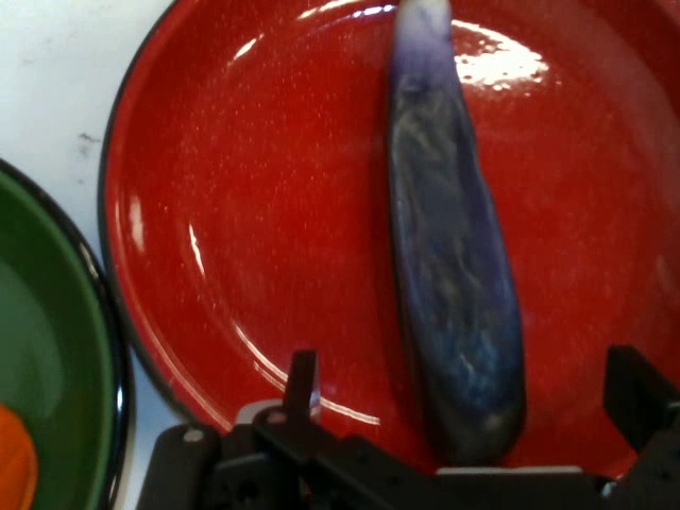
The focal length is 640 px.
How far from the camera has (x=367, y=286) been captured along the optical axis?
0.25m

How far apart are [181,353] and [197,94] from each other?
10.7 centimetres

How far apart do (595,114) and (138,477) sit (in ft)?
0.76

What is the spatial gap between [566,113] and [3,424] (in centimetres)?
25.0

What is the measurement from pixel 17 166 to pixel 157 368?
121 mm

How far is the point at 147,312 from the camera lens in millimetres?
223

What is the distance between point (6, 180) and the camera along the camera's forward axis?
0.24 metres

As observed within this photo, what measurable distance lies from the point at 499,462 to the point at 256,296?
0.11 metres

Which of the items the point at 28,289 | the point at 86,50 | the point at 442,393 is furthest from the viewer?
the point at 86,50

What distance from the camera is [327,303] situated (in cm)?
25.0

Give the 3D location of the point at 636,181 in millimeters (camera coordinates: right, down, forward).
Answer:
(121, -30, 266)

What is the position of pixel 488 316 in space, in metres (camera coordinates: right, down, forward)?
(0.049, 0.021, 0.213)

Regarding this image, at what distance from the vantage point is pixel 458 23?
0.937 ft

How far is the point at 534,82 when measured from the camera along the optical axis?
0.28 meters

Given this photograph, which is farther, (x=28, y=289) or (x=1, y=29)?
(x=1, y=29)

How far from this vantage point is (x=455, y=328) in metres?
0.21

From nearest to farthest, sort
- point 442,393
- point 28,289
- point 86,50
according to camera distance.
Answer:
point 442,393 → point 28,289 → point 86,50

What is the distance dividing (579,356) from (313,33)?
173 millimetres

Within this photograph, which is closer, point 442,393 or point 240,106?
point 442,393

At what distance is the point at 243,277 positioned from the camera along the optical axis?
25.2 centimetres

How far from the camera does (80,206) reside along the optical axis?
26.7 centimetres

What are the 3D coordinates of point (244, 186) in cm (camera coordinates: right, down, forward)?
(-3.9, -2.8, 26.3)
